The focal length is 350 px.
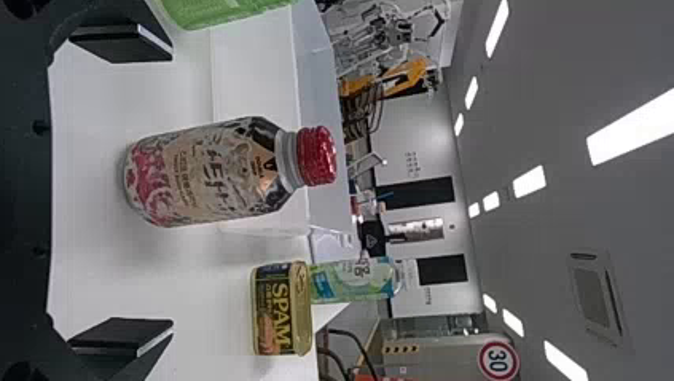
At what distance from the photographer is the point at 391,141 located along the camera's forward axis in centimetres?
1016.9

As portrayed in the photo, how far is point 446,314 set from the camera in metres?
9.63

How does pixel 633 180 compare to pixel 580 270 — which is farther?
pixel 580 270

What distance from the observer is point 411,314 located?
32.194ft

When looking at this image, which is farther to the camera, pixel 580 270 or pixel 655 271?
pixel 580 270

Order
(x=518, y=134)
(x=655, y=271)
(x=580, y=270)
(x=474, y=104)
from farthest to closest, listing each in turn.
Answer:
1. (x=474, y=104)
2. (x=518, y=134)
3. (x=580, y=270)
4. (x=655, y=271)

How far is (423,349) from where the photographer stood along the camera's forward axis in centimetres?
734.5

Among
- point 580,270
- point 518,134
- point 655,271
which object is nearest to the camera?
point 655,271

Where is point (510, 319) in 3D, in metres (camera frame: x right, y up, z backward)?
(3.482, -2.590, -6.860)

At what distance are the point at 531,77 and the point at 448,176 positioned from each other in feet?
18.41

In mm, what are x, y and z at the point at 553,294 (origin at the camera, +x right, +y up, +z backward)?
(2885, -1381, -4540)

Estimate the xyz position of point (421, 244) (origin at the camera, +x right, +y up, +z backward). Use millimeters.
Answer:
(2419, -1551, -9881)

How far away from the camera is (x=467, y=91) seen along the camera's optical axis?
7.86m

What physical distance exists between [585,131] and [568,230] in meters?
1.23

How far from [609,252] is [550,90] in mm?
1858

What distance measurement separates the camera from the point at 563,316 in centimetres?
431.8

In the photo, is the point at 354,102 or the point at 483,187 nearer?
the point at 354,102

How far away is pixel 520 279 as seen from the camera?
5.89 metres

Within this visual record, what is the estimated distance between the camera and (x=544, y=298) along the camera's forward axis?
16.117ft

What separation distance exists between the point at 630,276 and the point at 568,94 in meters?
1.81

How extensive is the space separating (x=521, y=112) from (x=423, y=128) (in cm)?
524.0

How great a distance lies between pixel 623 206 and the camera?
2792 mm

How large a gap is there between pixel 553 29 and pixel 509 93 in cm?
174.0
